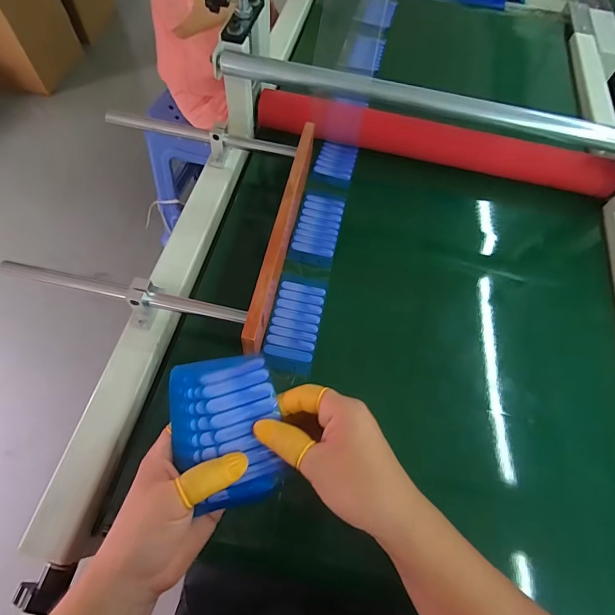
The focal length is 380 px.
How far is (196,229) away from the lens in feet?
1.512

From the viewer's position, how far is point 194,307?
0.423 m

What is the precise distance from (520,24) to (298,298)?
164.7 cm

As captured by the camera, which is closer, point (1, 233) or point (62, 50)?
point (1, 233)

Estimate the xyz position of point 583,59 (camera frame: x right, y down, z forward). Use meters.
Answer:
(0.498, -0.448, 0.692)

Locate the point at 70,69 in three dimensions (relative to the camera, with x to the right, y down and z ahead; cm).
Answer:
(-114.7, -115.6, 186.0)

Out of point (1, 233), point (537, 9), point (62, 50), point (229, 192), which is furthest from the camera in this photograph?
point (62, 50)

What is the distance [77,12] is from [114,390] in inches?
90.62

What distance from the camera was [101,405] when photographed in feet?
1.181

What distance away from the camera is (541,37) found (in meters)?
1.412

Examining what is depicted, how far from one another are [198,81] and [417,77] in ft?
4.362

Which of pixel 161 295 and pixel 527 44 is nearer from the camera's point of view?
pixel 161 295

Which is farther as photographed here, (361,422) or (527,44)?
(527,44)

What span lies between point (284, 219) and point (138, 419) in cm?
25.3

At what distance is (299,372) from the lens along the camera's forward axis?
401mm

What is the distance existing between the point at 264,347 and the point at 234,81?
12.96 inches

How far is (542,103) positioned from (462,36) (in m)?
0.440

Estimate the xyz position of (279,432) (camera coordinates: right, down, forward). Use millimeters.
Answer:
(-20, 92, 282)

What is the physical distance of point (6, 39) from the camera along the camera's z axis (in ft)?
5.143

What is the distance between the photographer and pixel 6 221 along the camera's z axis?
1.317 meters

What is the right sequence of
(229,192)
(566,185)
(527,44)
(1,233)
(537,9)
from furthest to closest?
(527,44)
(1,233)
(537,9)
(566,185)
(229,192)

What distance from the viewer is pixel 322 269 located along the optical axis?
1.500 feet

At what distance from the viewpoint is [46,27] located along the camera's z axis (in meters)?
1.695
